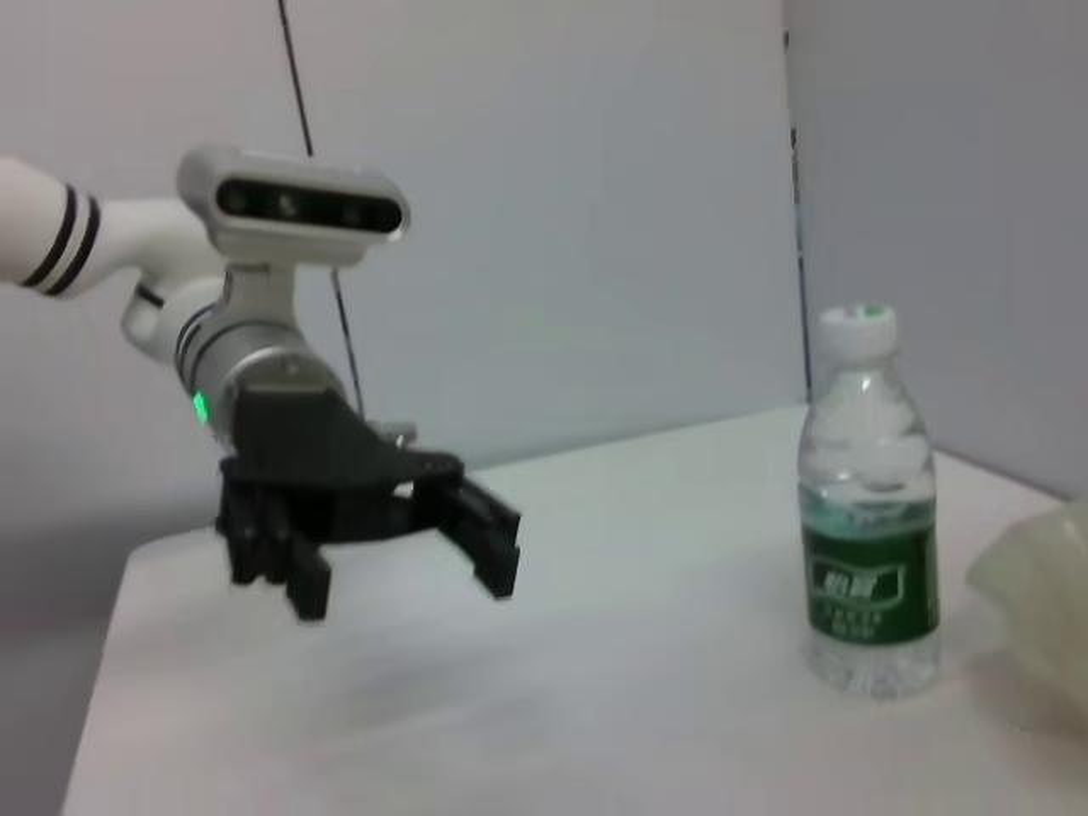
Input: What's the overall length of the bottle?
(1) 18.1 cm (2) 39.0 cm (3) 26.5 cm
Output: 1
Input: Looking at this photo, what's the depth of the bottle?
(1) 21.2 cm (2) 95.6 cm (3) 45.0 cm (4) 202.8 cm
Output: 3
